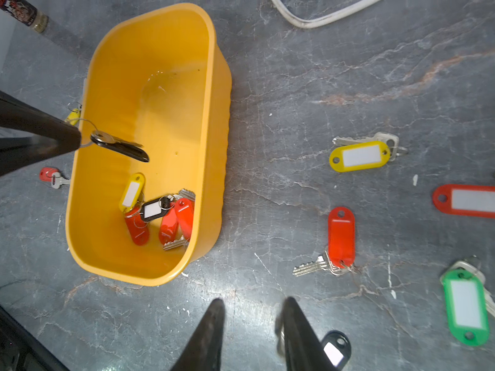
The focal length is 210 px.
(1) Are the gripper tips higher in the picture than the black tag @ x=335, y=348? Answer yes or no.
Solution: yes
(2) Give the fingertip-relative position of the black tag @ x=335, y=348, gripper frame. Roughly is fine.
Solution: right by 69 millimetres, down by 108 millimetres, forward by 38 millimetres
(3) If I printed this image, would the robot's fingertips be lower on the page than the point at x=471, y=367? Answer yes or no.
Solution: no
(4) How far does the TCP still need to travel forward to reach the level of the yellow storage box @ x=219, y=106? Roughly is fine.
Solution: 143 millimetres
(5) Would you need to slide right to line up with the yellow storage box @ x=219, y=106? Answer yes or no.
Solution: no
